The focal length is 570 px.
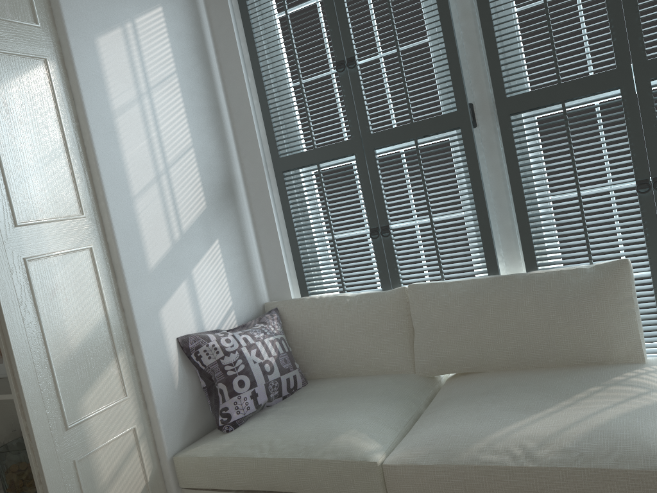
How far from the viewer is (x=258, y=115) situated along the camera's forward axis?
2518mm

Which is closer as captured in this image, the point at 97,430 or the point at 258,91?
the point at 97,430

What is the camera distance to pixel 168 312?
6.68ft

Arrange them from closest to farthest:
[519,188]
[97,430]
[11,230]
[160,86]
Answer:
[11,230] → [97,430] → [519,188] → [160,86]

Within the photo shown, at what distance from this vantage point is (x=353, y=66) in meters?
2.21

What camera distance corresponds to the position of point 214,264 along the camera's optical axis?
2295 mm

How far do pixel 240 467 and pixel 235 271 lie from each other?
0.85m

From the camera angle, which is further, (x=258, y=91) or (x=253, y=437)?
(x=258, y=91)

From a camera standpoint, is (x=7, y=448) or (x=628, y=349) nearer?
(x=628, y=349)

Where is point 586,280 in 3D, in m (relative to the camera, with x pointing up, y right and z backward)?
(-0.11, 0.85, -1.89)

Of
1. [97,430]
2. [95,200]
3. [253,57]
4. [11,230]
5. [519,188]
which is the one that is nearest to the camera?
[11,230]

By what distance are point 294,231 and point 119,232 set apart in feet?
2.59

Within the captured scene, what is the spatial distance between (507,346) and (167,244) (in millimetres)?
1262

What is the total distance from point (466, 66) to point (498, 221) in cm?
58

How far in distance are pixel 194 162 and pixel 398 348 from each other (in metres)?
1.09

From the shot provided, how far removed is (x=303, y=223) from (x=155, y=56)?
2.95ft

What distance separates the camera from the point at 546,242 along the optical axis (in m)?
2.00

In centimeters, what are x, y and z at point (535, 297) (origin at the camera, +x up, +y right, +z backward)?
(-17, 71, -194)

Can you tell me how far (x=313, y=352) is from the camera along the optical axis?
2.35 m

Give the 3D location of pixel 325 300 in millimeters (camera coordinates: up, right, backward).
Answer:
(-227, -12, -2384)

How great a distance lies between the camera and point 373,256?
2323mm

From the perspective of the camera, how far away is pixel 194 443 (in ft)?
6.59

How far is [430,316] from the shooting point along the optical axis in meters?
2.12
